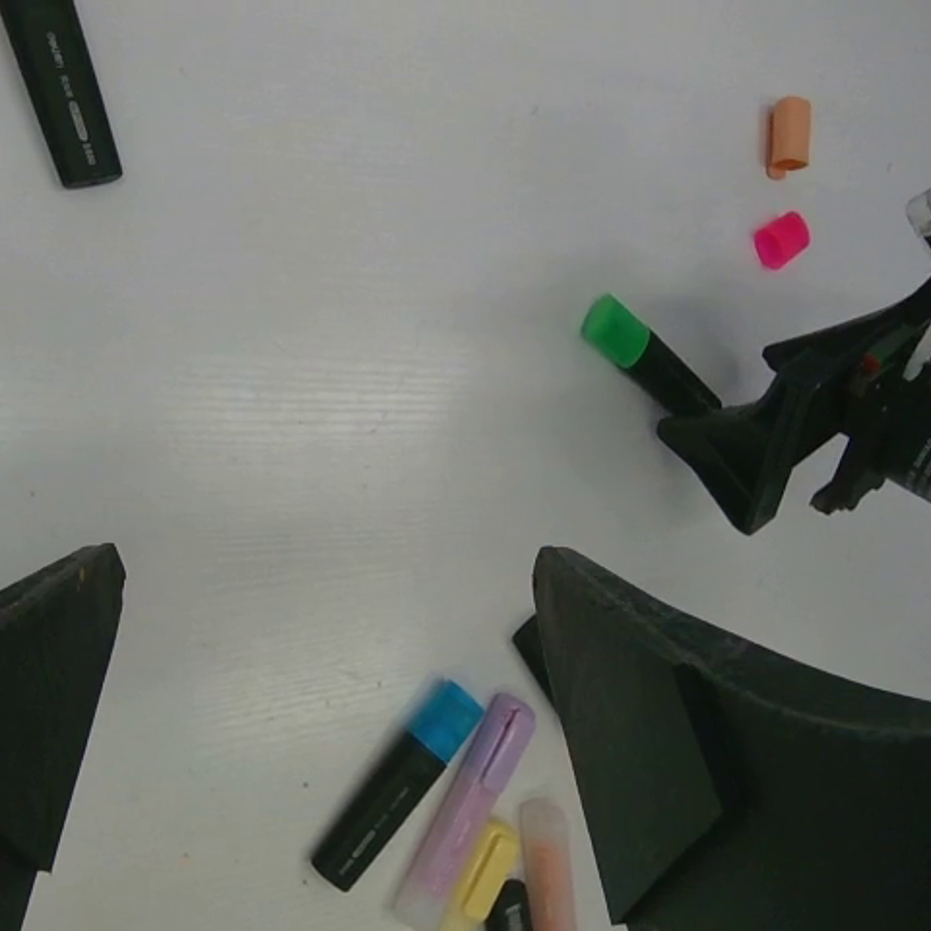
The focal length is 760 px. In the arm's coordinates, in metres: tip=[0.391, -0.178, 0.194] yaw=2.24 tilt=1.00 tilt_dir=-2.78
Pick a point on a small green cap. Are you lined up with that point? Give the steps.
Small green cap: pixel (611, 328)
Spot straight below the gripper: (156, 530)
Error right in the image ≈ 0.230 m
Error up in the image ≈ 0.102 m
Image right, in the arm's axes = (cos(yaw), sin(yaw)) = (cos(2.24), sin(2.24)) = (-0.620, 0.784)
Image up, in the arm's axes = (-sin(yaw), cos(yaw)) = (-0.784, -0.620)
Move = error right × image right + error up × image up = 0.230 × (-0.620, 0.784) + 0.102 × (-0.784, -0.620) = (-0.223, 0.117) m
New position = tip + move = (0.391, -0.178) + (-0.223, 0.117) = (0.168, -0.061) m
Distance to move = √((-0.223)² + 0.117²) = 0.252 m
Lined up (within 0.02 m)? 0.252 ≥ 0.02, so no
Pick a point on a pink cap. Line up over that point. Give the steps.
Pink cap: pixel (780, 241)
Spot straight below the gripper: (156, 530)
Error right in the image ≈ 0.365 m
Error up in the image ≈ 0.168 m
Image right, in the arm's axes = (cos(yaw), sin(yaw)) = (cos(2.24), sin(2.24)) = (-0.620, 0.784)
Image up, in the arm's axes = (-sin(yaw), cos(yaw)) = (-0.784, -0.620)
Move = error right × image right + error up × image up = 0.365 × (-0.620, 0.784) + 0.168 × (-0.784, -0.620) = (-0.358, 0.182) m
New position = tip + move = (0.391, -0.178) + (-0.358, 0.182) = (0.033, 0.004) m
Distance to move = √((-0.358)² + 0.182²) = 0.402 m
Already lined up (within 0.02 m)? 0.402 ≥ 0.02, so no
